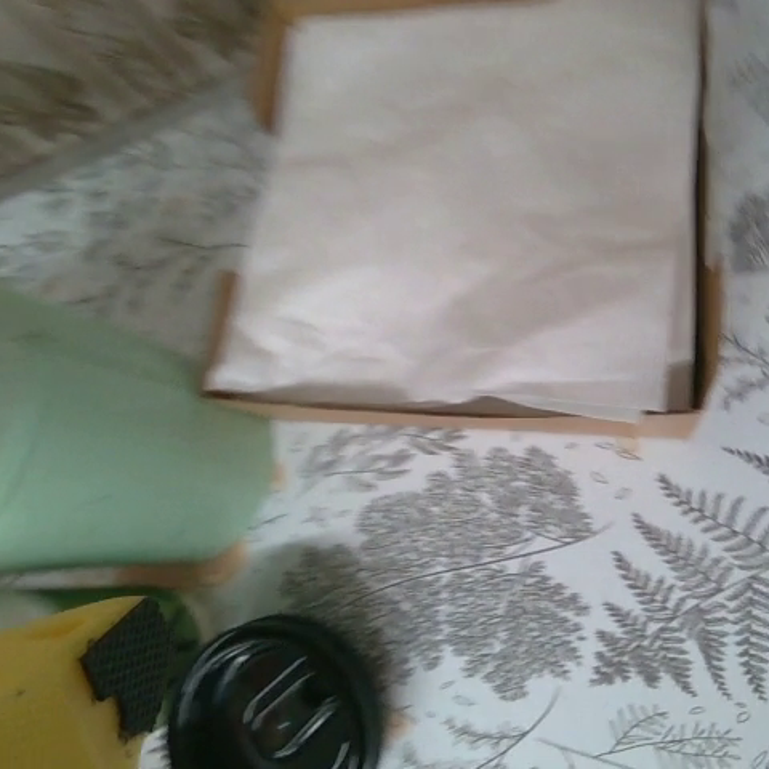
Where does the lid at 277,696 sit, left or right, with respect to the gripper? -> It's left for the lid at 277,696.
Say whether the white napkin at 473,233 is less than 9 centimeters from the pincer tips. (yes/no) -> No.
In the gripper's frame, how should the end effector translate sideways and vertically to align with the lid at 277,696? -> The gripper should go 8.2 centimeters to the left and 16.5 centimeters down.
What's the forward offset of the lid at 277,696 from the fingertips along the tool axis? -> Close to 11.8 centimeters.
